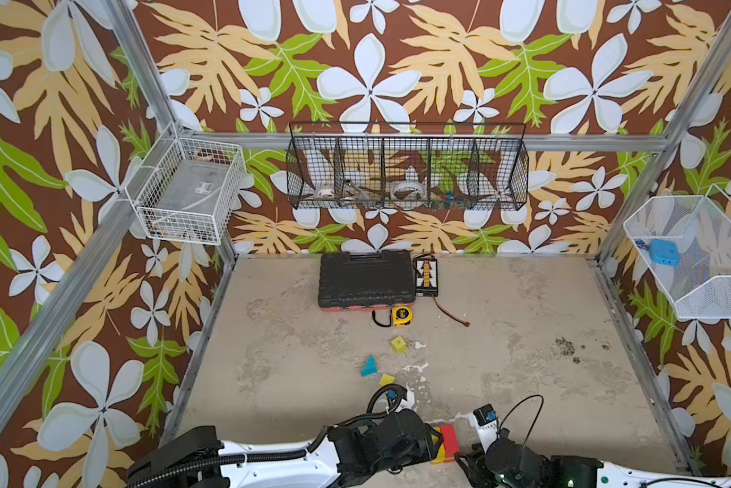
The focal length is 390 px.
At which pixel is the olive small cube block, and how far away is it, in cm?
(399, 344), 99.5 cm
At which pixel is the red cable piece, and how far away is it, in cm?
(445, 312), 109.3 cm
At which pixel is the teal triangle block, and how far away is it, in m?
(370, 367), 0.981 m
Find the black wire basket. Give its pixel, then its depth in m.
(385, 165), 0.983 m
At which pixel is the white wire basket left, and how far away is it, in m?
(187, 191), 0.870 m
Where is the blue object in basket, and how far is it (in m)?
(662, 252), 0.869 m
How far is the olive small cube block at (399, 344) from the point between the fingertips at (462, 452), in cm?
30.3
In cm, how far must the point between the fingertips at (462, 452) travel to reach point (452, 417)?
10.7
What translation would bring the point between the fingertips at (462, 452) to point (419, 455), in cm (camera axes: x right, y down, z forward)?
-9.5, -3.3, -9.8
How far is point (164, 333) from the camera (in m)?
0.911
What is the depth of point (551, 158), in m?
1.007
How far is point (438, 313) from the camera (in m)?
1.086
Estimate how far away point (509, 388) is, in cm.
95.0
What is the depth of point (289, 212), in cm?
114.4
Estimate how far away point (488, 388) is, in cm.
95.4
